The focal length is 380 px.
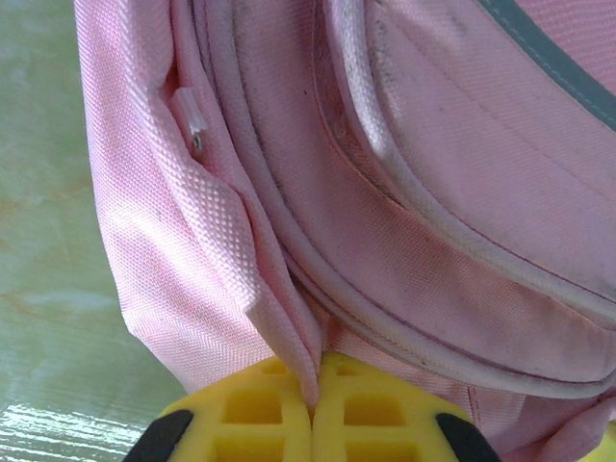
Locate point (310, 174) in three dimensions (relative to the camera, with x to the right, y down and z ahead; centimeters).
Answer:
(0.1, -1.6, 10.6)

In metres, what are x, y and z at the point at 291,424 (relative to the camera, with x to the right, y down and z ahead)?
(-0.003, 0.032, 0.061)

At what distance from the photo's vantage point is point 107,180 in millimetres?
90

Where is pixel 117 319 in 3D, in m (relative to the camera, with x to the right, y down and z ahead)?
(-0.074, 0.034, 0.146)

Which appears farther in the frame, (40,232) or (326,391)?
(40,232)

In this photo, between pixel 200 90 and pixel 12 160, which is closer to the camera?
pixel 200 90

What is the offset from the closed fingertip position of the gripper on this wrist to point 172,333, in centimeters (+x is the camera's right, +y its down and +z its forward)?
(-3.8, -0.2, 0.7)

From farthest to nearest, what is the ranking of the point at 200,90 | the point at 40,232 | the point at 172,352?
the point at 40,232, the point at 172,352, the point at 200,90

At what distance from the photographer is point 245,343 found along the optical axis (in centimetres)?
9.6

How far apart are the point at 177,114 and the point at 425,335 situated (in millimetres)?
89

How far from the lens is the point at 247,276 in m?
0.075

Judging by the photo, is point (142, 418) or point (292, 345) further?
point (142, 418)

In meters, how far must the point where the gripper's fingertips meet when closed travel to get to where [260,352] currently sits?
0.013

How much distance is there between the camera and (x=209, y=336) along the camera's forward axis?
0.325 feet

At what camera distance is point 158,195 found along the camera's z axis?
0.088 m

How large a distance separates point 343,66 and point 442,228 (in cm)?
5.5

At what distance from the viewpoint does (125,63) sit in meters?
0.077

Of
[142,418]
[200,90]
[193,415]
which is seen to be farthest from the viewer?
[142,418]

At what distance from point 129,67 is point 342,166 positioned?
61mm

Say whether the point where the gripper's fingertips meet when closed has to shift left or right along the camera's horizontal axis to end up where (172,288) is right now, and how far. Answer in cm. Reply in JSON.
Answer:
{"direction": "left", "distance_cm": 3.6}

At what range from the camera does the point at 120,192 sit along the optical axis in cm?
9.0

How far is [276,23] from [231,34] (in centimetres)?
1.5

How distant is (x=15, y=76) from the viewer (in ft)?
0.408

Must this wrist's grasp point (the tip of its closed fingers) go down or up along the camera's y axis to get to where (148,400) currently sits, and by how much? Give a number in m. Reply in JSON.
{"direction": "down", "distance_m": 0.040}

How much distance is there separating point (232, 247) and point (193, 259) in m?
0.020

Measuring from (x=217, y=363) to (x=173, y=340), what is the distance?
14mm

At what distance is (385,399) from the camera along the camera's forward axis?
0.071 meters
